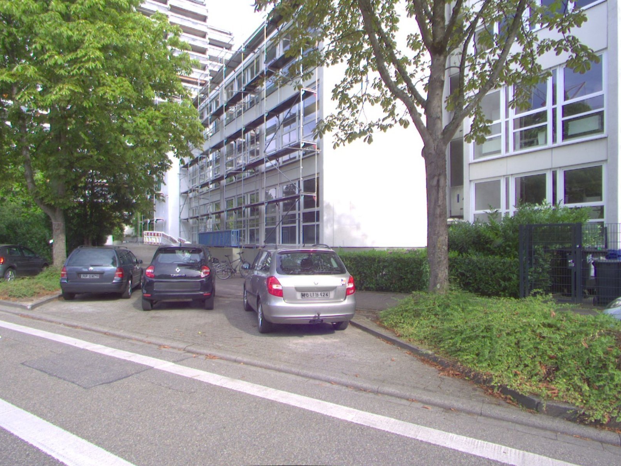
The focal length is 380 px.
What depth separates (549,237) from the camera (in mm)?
9686

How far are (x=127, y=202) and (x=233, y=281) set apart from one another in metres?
8.94

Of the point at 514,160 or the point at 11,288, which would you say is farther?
the point at 514,160

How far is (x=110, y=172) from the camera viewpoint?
17.8 meters

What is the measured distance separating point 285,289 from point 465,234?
7.66 meters

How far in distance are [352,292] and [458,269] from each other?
5493 millimetres

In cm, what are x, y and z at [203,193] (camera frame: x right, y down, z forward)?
(-793, -281, 2789)

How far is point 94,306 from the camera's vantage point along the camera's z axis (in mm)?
9118

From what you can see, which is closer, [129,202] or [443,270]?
[443,270]

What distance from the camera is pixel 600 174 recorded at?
16546mm

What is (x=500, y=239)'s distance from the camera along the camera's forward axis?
34.9 feet

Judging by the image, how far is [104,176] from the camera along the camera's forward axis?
18.8 metres

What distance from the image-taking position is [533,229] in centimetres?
1040

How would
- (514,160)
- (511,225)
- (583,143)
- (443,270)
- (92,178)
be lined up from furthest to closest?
(92,178), (514,160), (583,143), (511,225), (443,270)

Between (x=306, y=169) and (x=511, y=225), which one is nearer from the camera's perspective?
(x=511, y=225)

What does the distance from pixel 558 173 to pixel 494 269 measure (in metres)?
7.08

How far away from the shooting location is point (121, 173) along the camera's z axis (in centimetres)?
1788

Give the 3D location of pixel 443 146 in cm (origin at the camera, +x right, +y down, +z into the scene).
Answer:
(234, -147, 690)

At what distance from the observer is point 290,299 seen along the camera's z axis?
6.00 meters

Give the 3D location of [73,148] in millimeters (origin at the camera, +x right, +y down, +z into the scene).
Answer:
(-9400, -3213, 14647)

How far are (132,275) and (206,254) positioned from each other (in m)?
3.20

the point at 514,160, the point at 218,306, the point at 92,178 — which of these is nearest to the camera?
the point at 218,306

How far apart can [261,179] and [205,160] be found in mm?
9751
